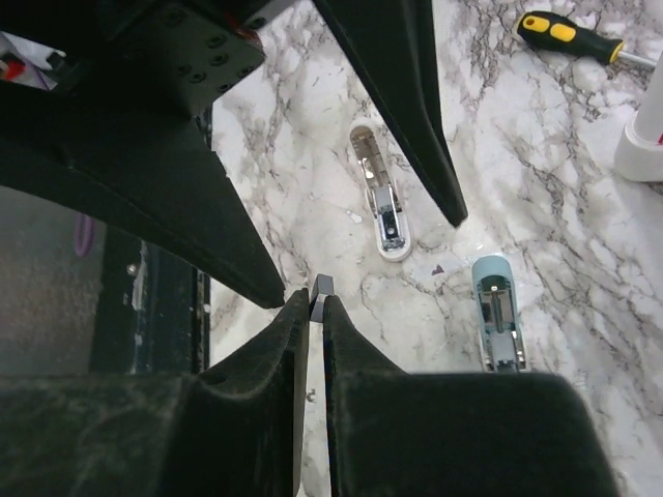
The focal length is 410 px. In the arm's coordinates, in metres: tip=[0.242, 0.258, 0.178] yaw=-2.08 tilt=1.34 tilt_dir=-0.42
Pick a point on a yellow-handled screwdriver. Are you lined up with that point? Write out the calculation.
Yellow-handled screwdriver: pixel (551, 31)
Spot straight below the gripper: (318, 304)
Offset right in the picture ≈ 0.145 m
Offset up in the picture ≈ 0.257 m
Picture right, in the arm's axes = (cos(yaw), sin(yaw)) = (cos(-2.08), sin(-2.08)) = (-0.487, -0.873)
Picture up, in the arm's axes = (-sin(yaw), cos(yaw)) = (0.873, -0.487)
Move = offset right * picture right + offset up * picture up = 0.145 * (-0.487, -0.873) + 0.257 * (0.873, -0.487) = (0.154, -0.252) m
Target = tip + move = (0.242, 0.258) + (0.154, -0.252) = (0.396, 0.006) m
Distance to move = sqrt(0.154^2 + (-0.252)^2) = 0.295 m
Lined up (within 0.02 m)? 0.295 >= 0.02, so no
